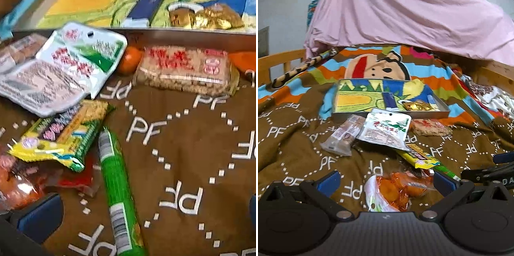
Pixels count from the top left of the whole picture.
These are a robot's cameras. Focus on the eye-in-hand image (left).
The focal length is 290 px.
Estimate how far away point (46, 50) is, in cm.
31.7
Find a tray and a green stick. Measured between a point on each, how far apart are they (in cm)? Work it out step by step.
Tray: at (192, 40), depth: about 33.0 cm
Green stick: at (120, 200), depth: about 19.8 cm
Difference in the image plane: about 16.8 cm
Depth difference = 33.0 - 19.8 = 13.2 cm
Total distance = sqrt(difference in the image plane^2 + depth difference^2) = sqrt(16.8^2 + 13.2^2) = 21.4 cm
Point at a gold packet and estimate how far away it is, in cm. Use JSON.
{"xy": [211, 18], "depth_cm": 38.0}
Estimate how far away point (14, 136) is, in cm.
24.1
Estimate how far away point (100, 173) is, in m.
0.226
